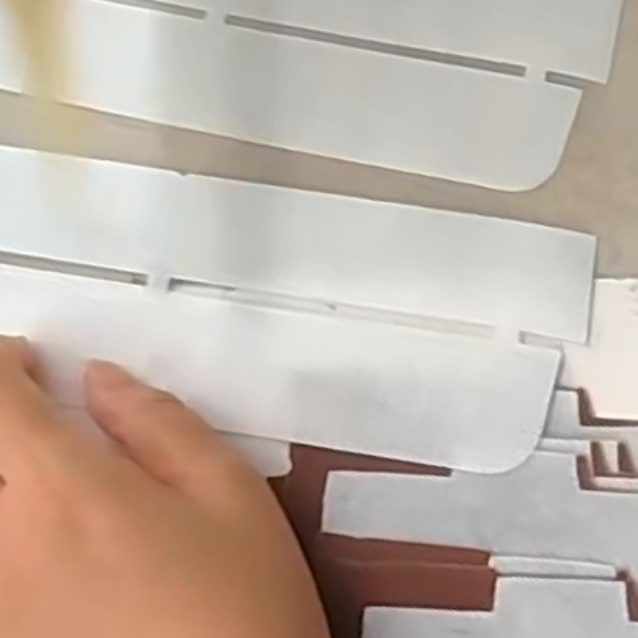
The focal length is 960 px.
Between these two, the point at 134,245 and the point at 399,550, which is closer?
the point at 399,550

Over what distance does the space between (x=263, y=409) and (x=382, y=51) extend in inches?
4.39

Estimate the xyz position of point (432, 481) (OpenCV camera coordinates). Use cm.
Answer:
(2.9, 4.1, 24.3)

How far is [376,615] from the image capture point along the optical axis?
231 mm

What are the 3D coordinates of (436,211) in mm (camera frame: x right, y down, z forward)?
(32, -30, 264)

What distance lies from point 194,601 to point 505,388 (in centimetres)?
9.8

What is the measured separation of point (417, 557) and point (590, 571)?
4.2 centimetres

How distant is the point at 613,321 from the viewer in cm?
25.6

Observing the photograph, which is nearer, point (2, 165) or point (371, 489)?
point (371, 489)

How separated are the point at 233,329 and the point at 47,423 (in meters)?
0.063

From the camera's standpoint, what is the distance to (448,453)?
9.60 inches

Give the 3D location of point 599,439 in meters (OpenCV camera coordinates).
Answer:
(0.072, 0.031, 0.244)

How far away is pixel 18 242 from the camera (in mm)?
267

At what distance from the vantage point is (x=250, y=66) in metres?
0.283

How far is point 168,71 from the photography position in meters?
0.284

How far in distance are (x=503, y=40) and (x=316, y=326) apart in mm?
101

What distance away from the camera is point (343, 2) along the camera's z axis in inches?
11.22

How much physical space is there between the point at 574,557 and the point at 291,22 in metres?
0.170

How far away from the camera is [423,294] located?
0.257 metres

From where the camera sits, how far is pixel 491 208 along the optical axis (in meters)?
0.264
